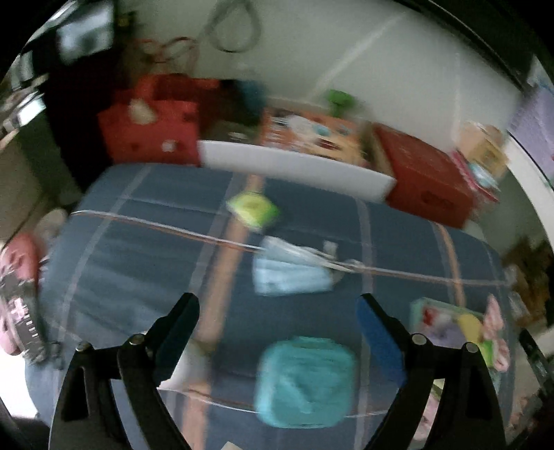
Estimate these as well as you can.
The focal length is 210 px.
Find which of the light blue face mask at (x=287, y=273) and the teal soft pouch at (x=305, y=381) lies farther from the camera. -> The light blue face mask
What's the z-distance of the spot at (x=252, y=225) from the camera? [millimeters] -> 312 mm
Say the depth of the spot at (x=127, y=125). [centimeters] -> 35.2 cm
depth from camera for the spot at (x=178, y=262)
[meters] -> 0.273 m
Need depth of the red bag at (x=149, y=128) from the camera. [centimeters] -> 36.7 cm
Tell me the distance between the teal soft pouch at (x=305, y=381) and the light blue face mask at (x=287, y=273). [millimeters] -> 137 mm
